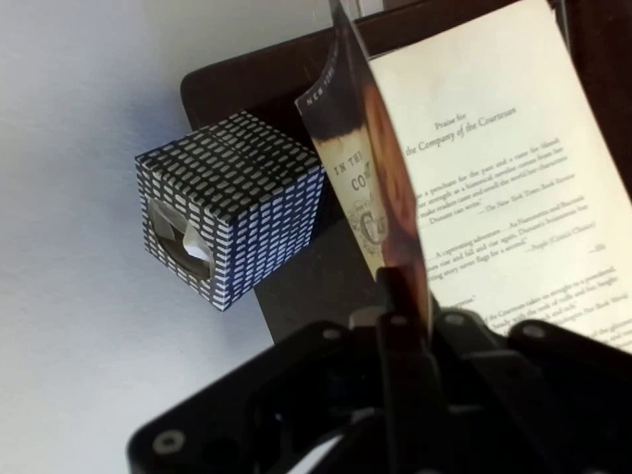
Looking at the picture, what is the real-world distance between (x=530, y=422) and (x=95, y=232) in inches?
29.27

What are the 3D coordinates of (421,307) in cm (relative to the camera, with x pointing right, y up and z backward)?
(3.0, -2.0, -13.7)

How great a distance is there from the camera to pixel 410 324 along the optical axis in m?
0.12

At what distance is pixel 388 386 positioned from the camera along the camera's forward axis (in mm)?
93

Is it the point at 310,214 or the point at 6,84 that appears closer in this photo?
the point at 310,214

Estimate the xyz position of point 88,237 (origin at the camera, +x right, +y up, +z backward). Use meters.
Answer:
(-0.339, -0.002, -0.719)

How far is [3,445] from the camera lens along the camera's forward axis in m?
0.65

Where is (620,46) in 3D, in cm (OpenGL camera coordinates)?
(17.2, 10.8, -27.5)

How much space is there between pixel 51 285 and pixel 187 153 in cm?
39.9

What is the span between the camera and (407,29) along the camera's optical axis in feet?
1.13

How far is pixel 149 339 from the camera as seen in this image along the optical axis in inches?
32.12

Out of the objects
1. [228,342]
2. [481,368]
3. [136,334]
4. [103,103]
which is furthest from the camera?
[228,342]

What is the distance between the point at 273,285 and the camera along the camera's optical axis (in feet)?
2.06

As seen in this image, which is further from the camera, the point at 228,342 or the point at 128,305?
the point at 228,342

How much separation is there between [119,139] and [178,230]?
0.39m

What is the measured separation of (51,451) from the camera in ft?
2.32

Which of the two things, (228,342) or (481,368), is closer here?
(481,368)

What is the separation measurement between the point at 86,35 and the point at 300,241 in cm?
45.9

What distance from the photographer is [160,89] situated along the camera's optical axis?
78.2 centimetres

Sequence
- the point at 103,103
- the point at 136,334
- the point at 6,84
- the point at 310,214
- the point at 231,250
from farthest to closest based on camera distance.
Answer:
the point at 136,334
the point at 103,103
the point at 6,84
the point at 310,214
the point at 231,250

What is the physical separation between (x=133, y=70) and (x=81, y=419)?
54.1 centimetres

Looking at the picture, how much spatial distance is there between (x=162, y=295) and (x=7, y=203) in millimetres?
282

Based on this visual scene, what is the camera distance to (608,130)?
0.30m
